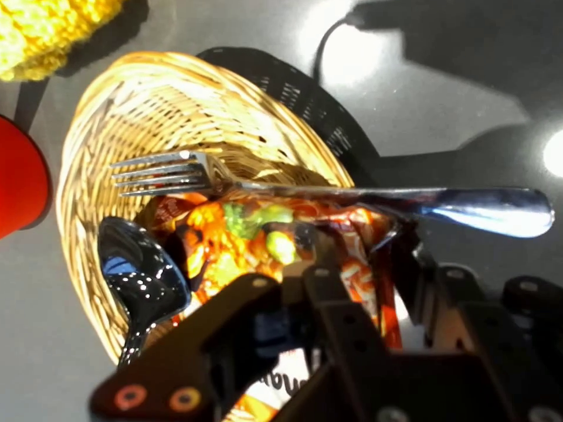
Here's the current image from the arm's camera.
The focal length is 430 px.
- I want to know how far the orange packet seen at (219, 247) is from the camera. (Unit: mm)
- 179mm
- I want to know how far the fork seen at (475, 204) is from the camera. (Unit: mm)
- 153mm
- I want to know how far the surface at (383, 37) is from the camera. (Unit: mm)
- 218mm
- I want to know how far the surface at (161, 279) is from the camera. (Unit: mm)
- 182mm
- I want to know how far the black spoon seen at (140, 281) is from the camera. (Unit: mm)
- 185mm
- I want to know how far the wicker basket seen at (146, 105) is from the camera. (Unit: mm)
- 218mm
